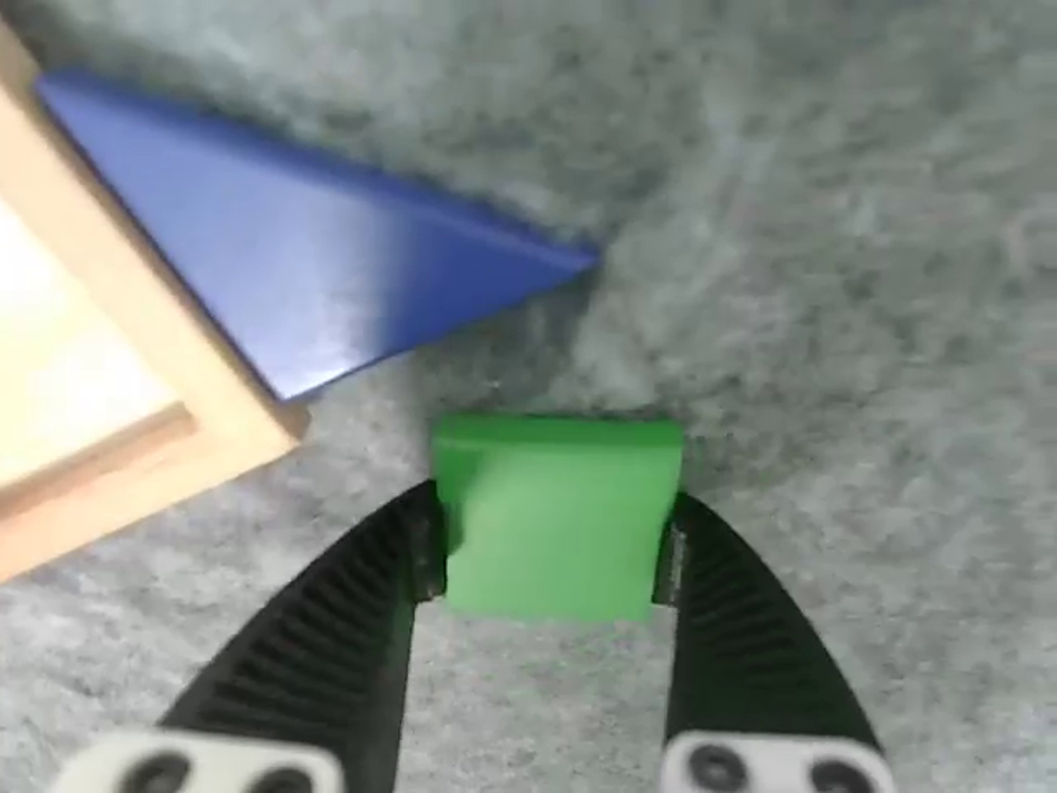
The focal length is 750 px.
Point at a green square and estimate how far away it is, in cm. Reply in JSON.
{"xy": [554, 512], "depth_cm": 11.8}
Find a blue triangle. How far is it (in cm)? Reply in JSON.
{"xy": [312, 280], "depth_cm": 10.1}
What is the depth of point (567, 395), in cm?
11.5
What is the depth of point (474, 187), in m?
0.098
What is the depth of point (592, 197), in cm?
9.8
